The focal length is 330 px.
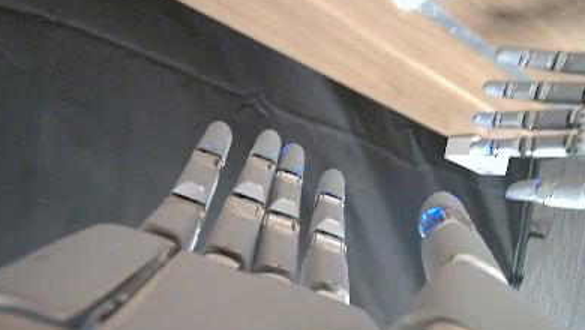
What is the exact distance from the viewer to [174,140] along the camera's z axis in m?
0.531

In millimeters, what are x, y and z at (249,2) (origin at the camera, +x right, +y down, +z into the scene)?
(-55, -197, 469)

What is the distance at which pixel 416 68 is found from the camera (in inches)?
20.14

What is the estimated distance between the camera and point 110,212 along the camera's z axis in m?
0.489

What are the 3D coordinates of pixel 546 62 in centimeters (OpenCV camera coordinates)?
(23.9, -8.8, 31.2)

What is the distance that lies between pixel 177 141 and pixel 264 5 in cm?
22.5

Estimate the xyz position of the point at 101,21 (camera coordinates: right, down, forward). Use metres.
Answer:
(-0.261, -0.178, 0.491)

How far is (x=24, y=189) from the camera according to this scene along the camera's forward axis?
448mm

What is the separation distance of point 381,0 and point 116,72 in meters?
0.368

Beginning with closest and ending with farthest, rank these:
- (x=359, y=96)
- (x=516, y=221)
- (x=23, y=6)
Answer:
(x=23, y=6) → (x=359, y=96) → (x=516, y=221)

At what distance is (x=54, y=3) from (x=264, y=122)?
1.045ft

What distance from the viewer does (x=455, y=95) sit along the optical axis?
56.4cm

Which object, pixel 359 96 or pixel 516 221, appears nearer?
pixel 359 96

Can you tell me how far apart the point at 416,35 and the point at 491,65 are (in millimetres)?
112

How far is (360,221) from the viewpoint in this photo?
2.288ft

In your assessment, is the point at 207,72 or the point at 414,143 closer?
the point at 207,72

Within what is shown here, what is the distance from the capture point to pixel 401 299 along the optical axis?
746 millimetres

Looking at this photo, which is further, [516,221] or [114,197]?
[516,221]

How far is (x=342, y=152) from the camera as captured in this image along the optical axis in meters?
0.686

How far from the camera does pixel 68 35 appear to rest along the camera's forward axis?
1.551 feet

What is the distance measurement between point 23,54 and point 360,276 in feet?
2.110

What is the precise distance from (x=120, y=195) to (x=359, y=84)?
43.5 cm

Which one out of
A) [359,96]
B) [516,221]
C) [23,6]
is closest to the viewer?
[23,6]
